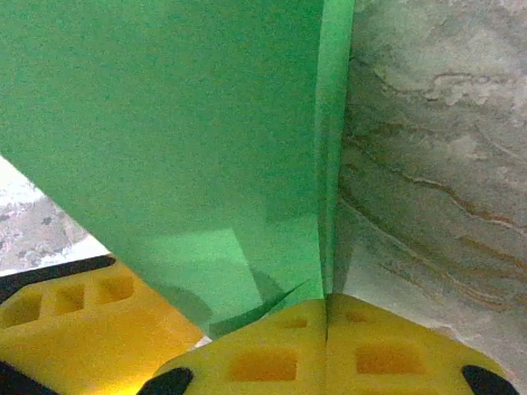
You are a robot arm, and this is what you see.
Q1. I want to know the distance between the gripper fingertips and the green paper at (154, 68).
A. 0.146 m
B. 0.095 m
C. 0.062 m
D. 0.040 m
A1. C

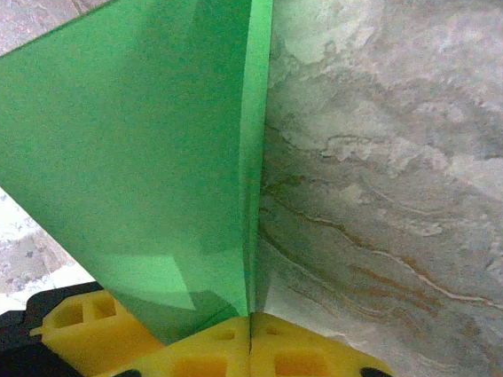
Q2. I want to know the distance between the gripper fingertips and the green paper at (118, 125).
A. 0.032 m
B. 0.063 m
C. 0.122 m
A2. B

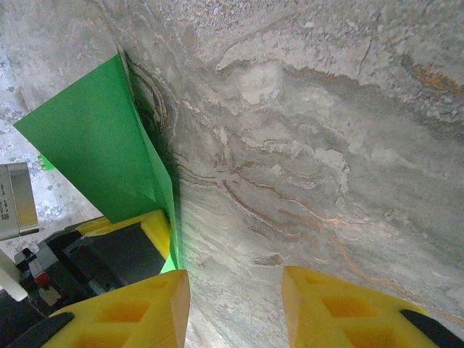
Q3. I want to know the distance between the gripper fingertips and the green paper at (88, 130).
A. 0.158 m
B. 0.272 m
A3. A

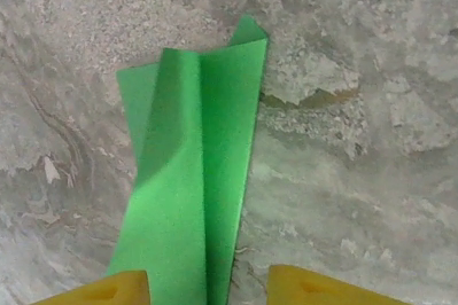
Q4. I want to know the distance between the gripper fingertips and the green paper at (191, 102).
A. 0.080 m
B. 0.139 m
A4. A

